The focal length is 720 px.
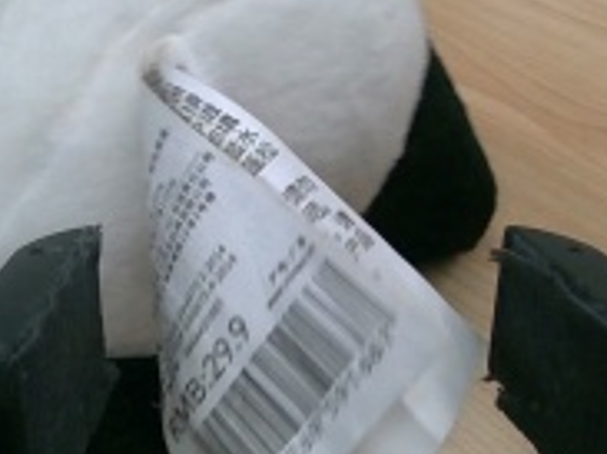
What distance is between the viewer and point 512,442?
0.196 metres

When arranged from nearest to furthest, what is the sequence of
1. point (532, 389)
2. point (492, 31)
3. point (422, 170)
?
point (532, 389) < point (422, 170) < point (492, 31)

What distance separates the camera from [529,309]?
0.303 feet

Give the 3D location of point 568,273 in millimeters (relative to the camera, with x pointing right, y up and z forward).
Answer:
(31, -5, 88)

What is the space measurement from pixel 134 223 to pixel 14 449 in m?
0.072

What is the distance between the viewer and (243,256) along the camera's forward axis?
11.0 cm

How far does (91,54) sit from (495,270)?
0.148 metres

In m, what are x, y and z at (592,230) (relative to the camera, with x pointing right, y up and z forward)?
(0.091, -0.001, 0.238)

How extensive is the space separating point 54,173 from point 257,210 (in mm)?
46

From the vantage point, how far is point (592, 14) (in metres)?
0.306

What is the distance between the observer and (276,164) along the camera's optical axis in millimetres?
108

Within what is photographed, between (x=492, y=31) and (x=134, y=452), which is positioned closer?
(x=134, y=452)

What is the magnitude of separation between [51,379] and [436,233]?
15.7 cm

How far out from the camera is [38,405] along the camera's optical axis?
7.1 cm

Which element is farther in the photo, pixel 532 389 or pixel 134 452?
pixel 134 452

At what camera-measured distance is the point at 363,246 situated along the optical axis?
0.102 meters

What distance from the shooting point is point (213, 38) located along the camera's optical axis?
13.5cm

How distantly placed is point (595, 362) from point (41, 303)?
60 mm

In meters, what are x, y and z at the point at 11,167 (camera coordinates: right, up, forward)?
(-0.055, 0.011, 0.131)

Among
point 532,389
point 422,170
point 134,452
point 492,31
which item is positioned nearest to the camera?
point 532,389

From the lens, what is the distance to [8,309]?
0.248 ft

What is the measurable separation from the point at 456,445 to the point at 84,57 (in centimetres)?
13.8

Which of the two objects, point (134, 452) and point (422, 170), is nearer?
point (134, 452)
